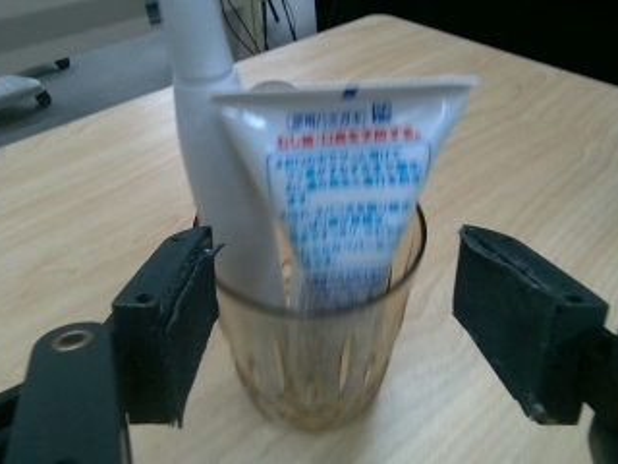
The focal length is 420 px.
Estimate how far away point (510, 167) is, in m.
0.321
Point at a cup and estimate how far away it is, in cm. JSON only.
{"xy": [313, 354], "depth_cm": 14.9}
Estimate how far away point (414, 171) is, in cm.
12.7
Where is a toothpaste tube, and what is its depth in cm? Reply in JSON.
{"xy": [371, 142], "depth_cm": 12.5}
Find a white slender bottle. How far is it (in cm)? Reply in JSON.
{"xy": [232, 209], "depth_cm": 15.1}
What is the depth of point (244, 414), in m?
0.196
